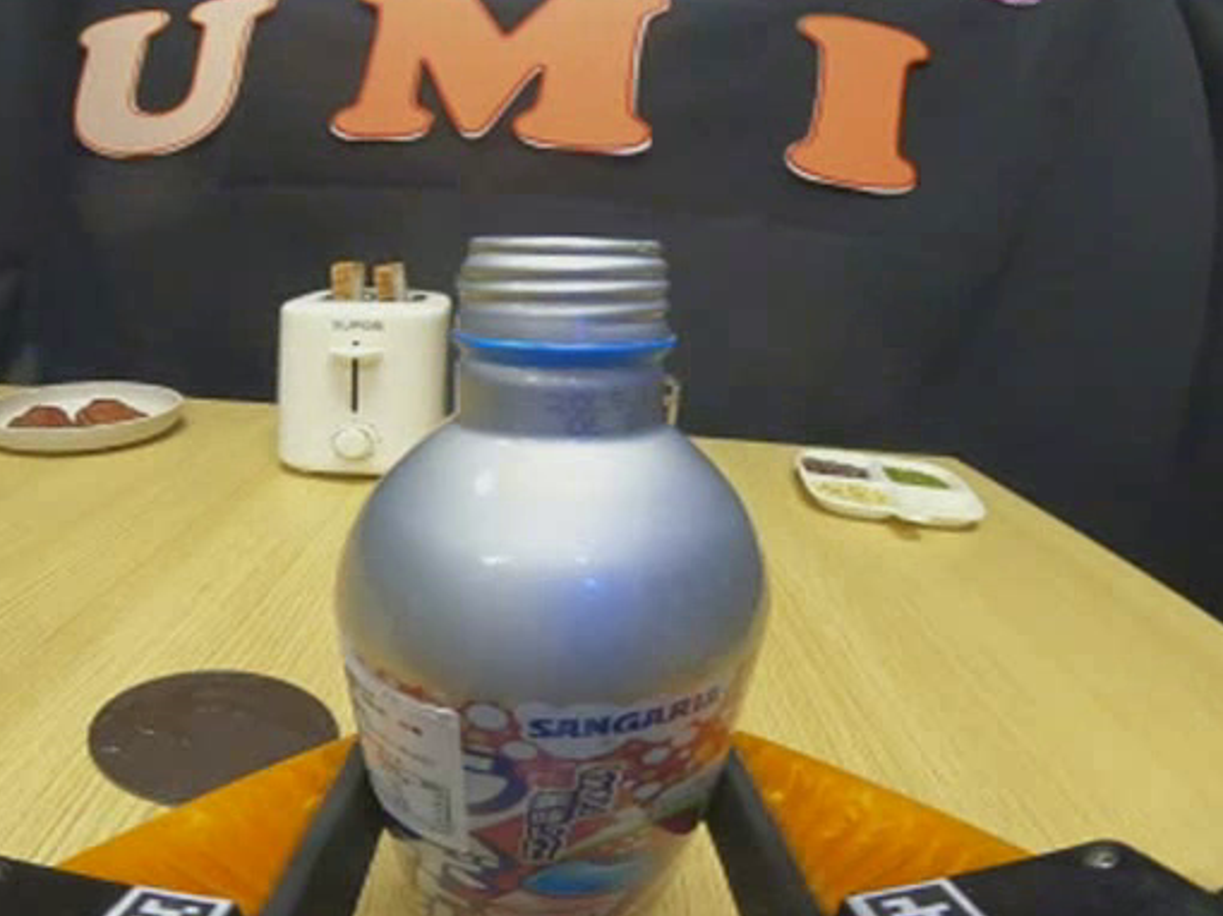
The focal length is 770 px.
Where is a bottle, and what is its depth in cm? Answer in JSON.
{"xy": [550, 612], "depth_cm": 9.7}
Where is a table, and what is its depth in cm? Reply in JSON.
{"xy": [1075, 660], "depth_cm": 35.4}
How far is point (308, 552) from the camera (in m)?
0.469
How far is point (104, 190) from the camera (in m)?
0.868
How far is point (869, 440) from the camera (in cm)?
87.8
